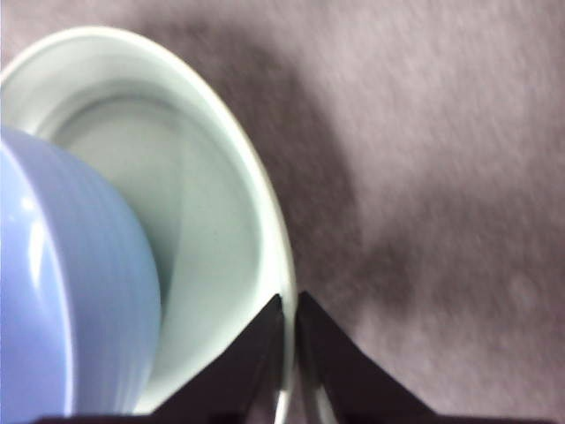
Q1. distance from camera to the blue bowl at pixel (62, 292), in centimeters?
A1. 10.2 centimeters.

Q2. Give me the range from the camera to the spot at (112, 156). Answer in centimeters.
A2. Approximately 16.5 centimeters.

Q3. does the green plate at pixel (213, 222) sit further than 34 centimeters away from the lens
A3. no

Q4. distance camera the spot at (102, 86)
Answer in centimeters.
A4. Depth: 15.8 centimeters.

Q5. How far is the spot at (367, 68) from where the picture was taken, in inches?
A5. Close to 5.2 inches.

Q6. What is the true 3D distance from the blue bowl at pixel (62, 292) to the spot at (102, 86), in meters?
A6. About 0.091 meters apart.

